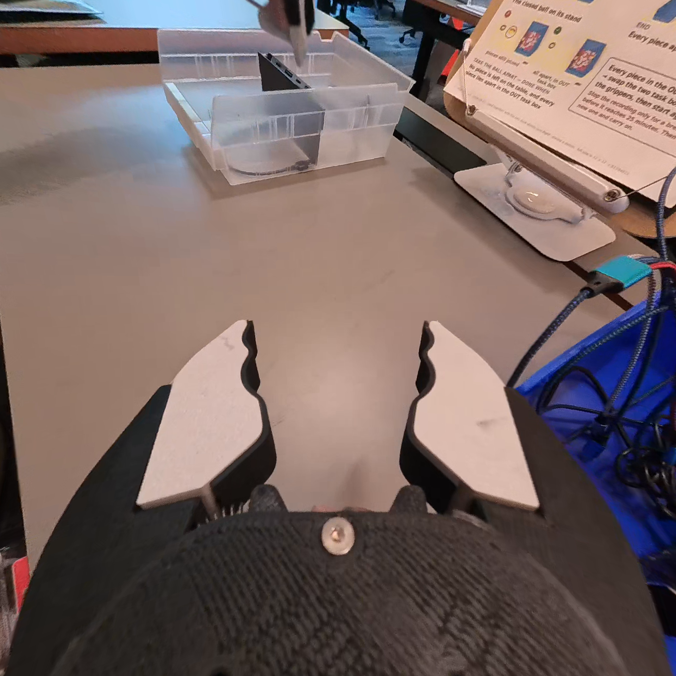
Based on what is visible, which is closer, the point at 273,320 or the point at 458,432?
the point at 458,432

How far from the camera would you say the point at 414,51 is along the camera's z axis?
3382 millimetres

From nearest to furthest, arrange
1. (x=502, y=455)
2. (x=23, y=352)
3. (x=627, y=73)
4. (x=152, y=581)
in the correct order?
(x=152, y=581) < (x=502, y=455) < (x=23, y=352) < (x=627, y=73)

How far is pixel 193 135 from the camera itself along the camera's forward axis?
1.254ft

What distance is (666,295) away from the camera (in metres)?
0.168

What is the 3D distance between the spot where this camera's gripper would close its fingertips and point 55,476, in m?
0.216

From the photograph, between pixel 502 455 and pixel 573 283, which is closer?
pixel 502 455

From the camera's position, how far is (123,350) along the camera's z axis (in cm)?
24.0

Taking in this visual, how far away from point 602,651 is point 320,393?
0.687ft

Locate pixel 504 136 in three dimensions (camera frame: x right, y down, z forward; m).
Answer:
(0.194, -0.234, 0.330)

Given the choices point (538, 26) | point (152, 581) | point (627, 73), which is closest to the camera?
point (152, 581)

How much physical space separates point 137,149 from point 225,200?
6.46 inches

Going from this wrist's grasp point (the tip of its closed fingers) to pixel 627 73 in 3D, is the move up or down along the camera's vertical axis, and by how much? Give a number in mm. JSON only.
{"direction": "up", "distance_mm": 246}

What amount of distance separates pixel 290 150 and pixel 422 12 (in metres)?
2.138

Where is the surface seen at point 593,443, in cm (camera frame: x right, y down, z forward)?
(20.5, 8.4, 22.7)

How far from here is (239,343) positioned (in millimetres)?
107

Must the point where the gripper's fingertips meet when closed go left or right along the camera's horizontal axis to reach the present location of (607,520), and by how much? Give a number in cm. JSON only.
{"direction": "right", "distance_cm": 5.3}

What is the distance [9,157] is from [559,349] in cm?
68.6

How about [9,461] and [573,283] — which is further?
[573,283]

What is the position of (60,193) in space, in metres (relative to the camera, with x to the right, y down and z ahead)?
(-0.323, -0.169, 0.331)

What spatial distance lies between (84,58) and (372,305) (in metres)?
0.747

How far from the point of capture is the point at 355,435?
227mm

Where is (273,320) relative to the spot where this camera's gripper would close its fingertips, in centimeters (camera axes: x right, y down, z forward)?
(-6.3, -0.9, 13.1)

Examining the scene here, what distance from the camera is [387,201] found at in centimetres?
40.9

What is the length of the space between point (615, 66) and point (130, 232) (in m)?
0.522

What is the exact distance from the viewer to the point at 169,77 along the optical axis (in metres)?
0.407

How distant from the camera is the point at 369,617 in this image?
0.135 feet
